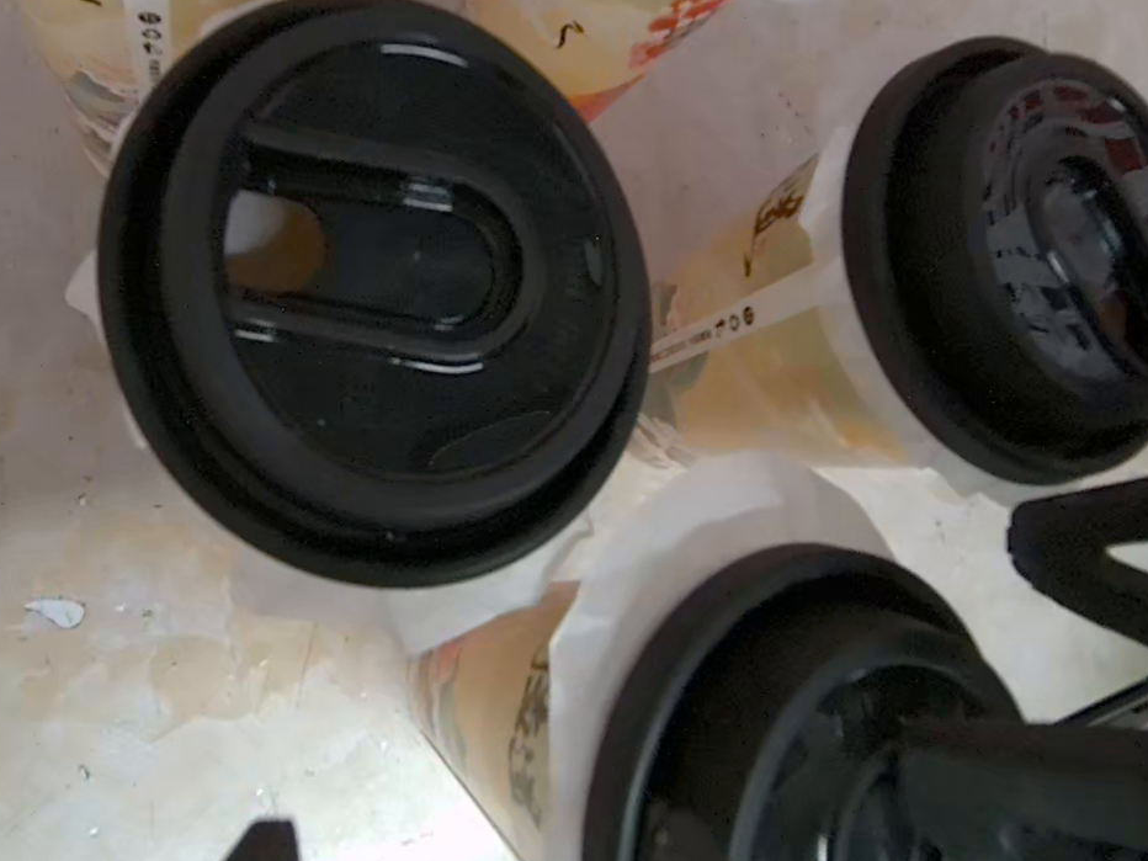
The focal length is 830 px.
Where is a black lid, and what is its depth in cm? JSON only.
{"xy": [393, 414], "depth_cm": 11.6}
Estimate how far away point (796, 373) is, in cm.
20.0
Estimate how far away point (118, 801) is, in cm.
26.1
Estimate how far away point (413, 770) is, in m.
0.289
